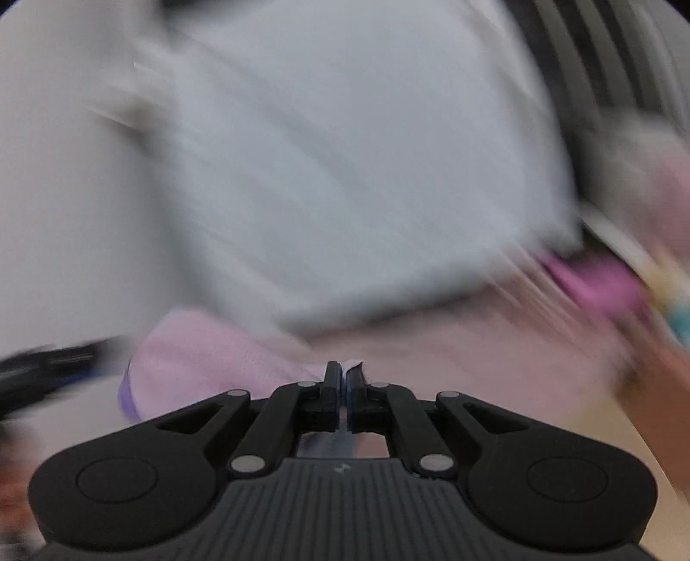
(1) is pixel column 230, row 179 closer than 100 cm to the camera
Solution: Yep.
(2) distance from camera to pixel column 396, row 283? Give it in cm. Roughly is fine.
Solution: 66
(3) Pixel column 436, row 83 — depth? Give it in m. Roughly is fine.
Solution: 0.47
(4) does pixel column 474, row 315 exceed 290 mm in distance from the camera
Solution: Yep.
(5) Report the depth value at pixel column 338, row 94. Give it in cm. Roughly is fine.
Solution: 52
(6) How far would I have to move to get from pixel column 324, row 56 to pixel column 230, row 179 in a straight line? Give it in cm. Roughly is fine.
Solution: 31
